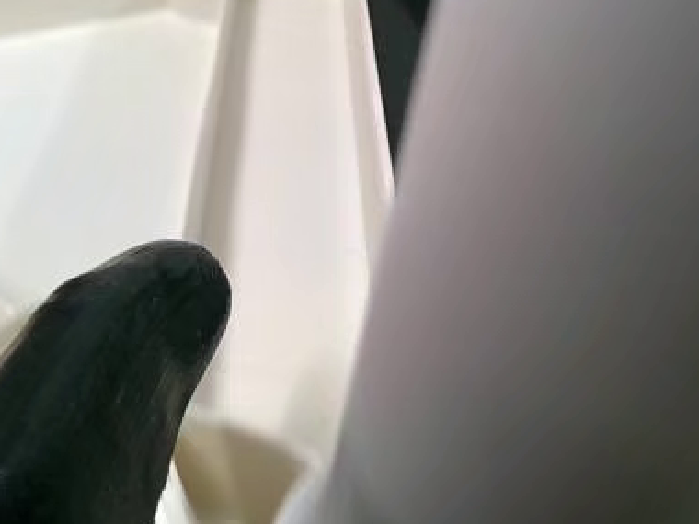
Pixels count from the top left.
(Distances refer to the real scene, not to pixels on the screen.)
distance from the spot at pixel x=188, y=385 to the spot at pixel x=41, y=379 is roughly 2cm
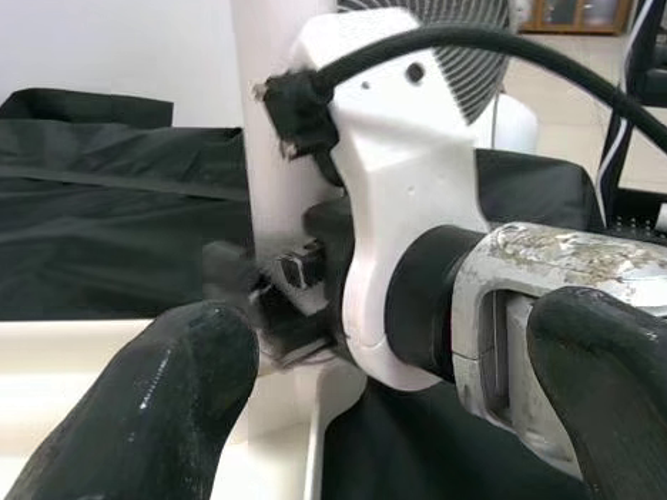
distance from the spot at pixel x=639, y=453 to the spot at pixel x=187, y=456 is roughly 5cm
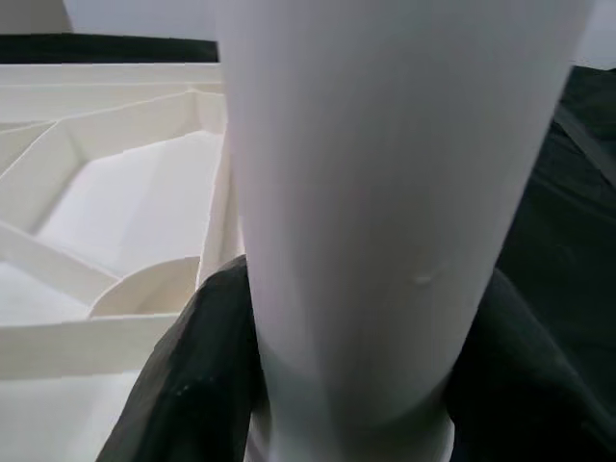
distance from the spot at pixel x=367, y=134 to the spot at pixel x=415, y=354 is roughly 3cm
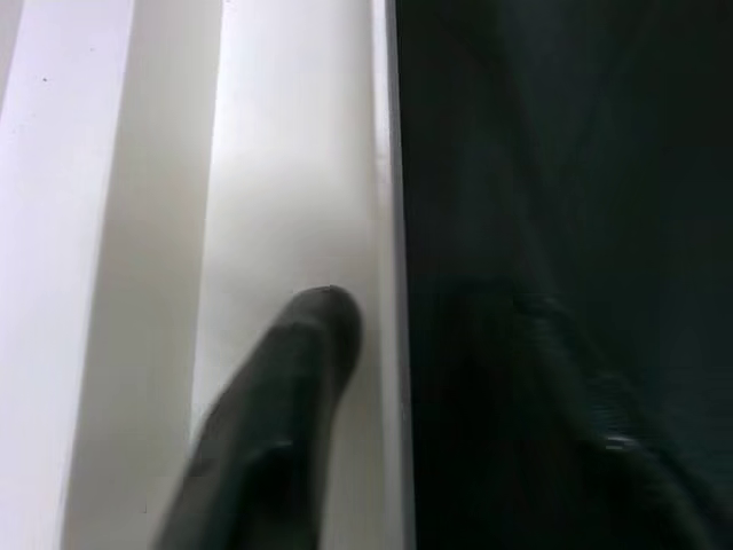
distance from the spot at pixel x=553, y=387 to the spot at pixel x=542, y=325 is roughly 1cm
